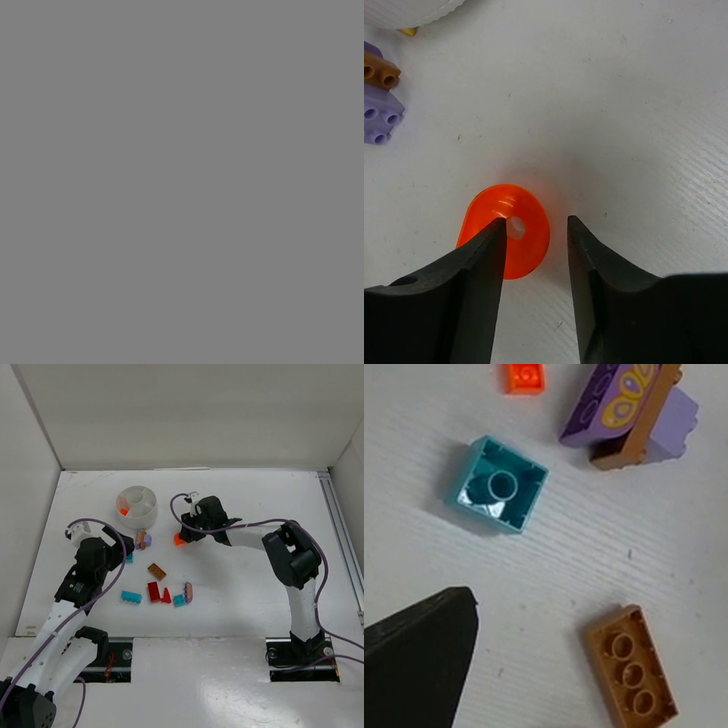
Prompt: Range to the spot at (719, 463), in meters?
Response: 0.347

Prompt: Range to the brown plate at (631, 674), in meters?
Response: 0.314

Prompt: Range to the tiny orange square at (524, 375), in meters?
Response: 0.292

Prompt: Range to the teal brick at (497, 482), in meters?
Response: 0.277

